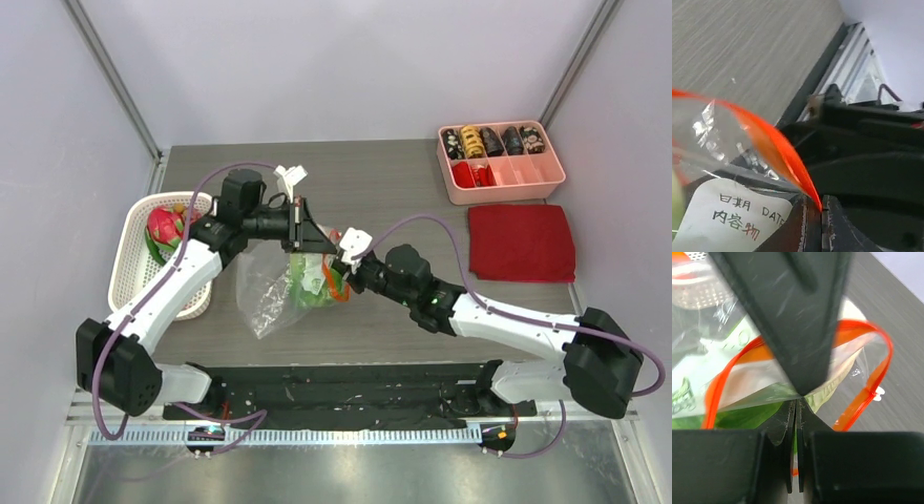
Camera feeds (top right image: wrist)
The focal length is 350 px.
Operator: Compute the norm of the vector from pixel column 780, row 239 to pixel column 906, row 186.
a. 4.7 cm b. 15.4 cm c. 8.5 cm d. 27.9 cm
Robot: c. 8.5 cm
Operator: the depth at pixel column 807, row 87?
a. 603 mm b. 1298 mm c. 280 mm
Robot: a. 603 mm
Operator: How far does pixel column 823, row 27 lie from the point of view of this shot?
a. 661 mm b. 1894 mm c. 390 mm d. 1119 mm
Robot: a. 661 mm
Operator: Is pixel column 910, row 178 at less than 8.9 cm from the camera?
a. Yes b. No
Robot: b. No
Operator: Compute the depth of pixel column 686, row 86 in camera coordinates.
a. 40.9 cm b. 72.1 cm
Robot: a. 40.9 cm
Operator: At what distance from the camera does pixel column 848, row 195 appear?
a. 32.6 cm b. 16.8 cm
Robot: b. 16.8 cm
